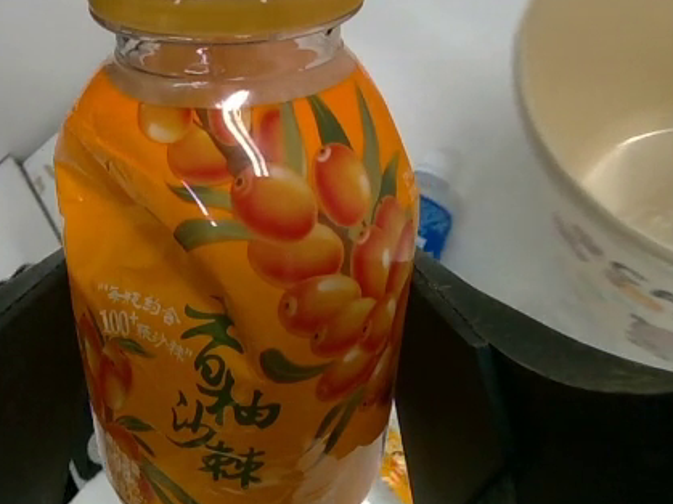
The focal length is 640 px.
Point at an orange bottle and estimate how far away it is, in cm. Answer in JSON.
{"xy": [228, 243], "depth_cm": 8.8}
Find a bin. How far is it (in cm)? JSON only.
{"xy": [646, 98], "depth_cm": 45.4}
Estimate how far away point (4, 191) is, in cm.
75.6
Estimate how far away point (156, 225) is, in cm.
9.2
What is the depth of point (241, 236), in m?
0.088
